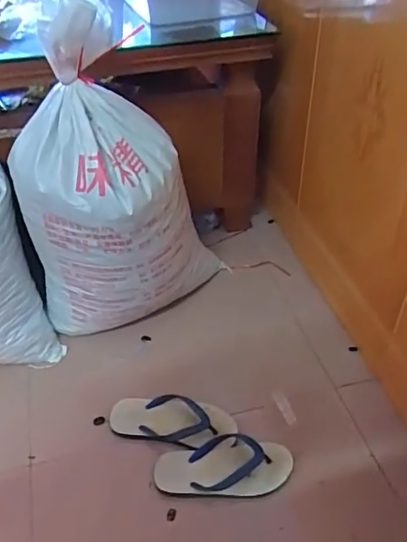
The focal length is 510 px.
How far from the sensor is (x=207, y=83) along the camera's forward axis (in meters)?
1.131

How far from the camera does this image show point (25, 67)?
92.4 centimetres

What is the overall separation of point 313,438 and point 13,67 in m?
0.881

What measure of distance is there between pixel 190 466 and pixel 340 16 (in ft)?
3.435

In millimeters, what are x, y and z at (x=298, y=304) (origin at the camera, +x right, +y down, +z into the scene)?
(219, 78, 1168)

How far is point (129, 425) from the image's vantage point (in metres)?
0.946

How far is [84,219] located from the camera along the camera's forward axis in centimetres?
87.0

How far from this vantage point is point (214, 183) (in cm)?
127.9

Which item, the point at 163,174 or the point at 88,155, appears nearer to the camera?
the point at 88,155

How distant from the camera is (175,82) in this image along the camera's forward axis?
1.182 metres

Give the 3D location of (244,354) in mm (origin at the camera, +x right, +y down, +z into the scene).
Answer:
(89, 182, 1098)

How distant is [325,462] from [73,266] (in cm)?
58.8

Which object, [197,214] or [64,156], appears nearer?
[64,156]

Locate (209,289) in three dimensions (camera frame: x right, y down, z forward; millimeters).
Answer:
(15, 44, 1204)

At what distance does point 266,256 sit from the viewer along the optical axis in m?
1.268

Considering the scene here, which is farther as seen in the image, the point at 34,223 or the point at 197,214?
the point at 197,214

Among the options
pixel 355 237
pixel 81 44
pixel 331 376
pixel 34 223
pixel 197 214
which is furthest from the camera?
pixel 197 214

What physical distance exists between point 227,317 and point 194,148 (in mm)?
399

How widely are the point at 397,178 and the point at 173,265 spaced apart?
0.473 metres

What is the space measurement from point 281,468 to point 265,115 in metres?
0.880

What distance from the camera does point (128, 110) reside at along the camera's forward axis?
909 millimetres

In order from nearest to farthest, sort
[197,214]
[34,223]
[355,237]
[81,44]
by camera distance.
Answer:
[81,44] < [34,223] < [355,237] < [197,214]

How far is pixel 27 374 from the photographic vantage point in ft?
3.484
